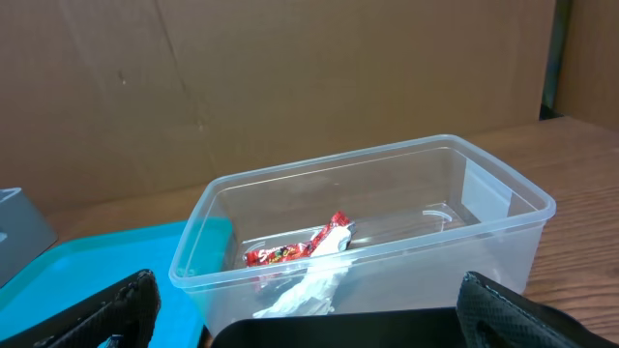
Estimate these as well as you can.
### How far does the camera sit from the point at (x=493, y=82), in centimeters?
Estimated at 58.2 cm.

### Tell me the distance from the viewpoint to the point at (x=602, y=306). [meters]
It's 0.258 m away.

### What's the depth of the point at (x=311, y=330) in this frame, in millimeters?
That's 254 mm.

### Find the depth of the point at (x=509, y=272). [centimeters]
Roughly 26.3 cm from the viewpoint.

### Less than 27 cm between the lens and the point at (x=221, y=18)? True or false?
False

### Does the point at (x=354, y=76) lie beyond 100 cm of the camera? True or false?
False

